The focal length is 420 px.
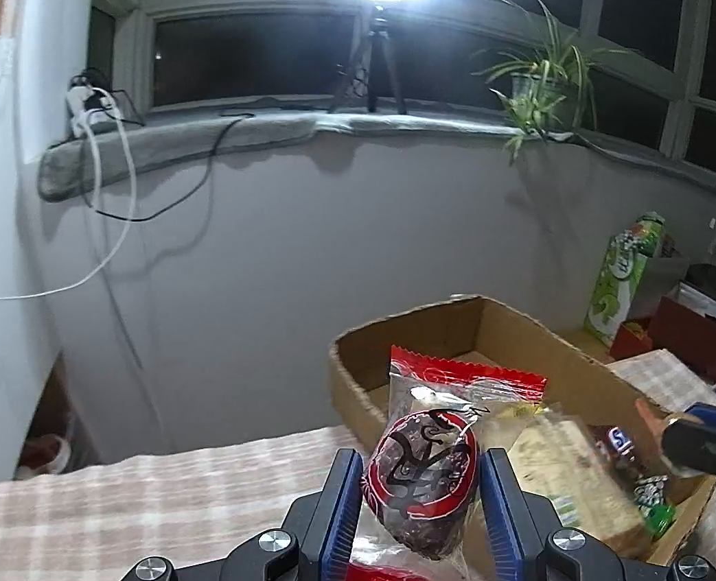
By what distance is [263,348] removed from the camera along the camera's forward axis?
2.297ft

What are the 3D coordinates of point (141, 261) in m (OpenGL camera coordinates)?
(-0.329, 0.054, -0.581)

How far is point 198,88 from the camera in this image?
1.15 metres

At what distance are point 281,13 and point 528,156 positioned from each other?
93.9cm

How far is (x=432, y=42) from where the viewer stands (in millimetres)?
1227

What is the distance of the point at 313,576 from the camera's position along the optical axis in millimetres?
67

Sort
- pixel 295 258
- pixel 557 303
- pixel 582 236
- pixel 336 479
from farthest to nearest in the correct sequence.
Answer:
pixel 557 303 > pixel 582 236 > pixel 295 258 > pixel 336 479

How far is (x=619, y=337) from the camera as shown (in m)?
0.78

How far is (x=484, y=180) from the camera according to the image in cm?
67.2

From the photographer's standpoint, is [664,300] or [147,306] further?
[664,300]

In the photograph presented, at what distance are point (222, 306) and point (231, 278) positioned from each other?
0.05m

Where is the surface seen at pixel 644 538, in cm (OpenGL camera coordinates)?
(16.8, -14.4, -17.6)

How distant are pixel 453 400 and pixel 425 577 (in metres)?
0.06

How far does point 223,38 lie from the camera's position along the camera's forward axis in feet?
3.58

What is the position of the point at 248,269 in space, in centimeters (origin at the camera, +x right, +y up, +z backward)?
(-16.9, 3.5, -63.6)

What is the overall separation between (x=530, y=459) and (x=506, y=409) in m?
0.12

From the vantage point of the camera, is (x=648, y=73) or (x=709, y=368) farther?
(x=648, y=73)

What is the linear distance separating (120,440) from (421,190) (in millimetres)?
720

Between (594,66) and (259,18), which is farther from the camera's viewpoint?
(594,66)

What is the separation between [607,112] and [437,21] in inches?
33.59

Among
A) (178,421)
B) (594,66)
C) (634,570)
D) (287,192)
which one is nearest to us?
(634,570)

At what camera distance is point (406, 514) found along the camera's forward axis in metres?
0.10

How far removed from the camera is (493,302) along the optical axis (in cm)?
36.2
